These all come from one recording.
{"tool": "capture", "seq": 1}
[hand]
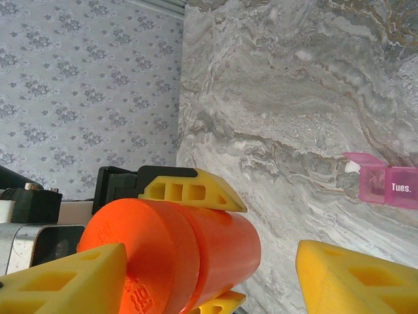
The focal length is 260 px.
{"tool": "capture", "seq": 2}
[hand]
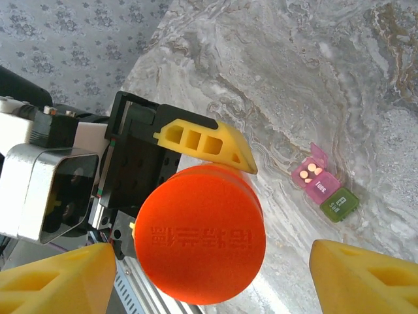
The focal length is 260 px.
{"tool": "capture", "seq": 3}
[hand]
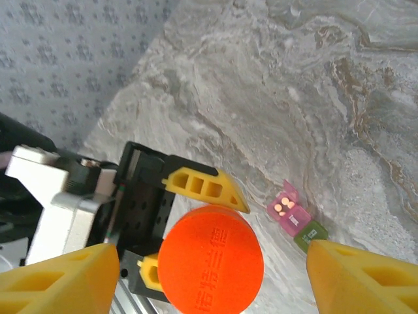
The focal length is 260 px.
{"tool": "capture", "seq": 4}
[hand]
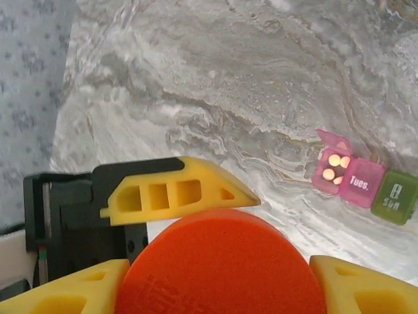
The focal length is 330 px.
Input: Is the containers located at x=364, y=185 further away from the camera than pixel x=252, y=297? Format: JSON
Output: {"answer": true}
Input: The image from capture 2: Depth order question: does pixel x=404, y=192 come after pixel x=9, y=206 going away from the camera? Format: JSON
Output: {"answer": true}
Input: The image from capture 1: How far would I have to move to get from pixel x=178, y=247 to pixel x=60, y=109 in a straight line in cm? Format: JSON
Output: {"answer_cm": 69.4}
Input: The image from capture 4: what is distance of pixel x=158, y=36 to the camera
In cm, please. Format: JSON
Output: {"answer_cm": 48.5}
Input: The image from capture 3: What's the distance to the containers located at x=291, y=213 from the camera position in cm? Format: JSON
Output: {"answer_cm": 36.6}
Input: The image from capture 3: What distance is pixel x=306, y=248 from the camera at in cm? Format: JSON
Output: {"answer_cm": 34.1}
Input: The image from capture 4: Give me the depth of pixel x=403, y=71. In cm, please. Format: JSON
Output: {"answer_cm": 29.2}
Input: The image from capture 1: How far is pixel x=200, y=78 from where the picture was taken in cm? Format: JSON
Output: {"answer_cm": 64.5}
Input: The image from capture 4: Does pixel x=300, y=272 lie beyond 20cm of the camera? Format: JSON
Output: {"answer": false}
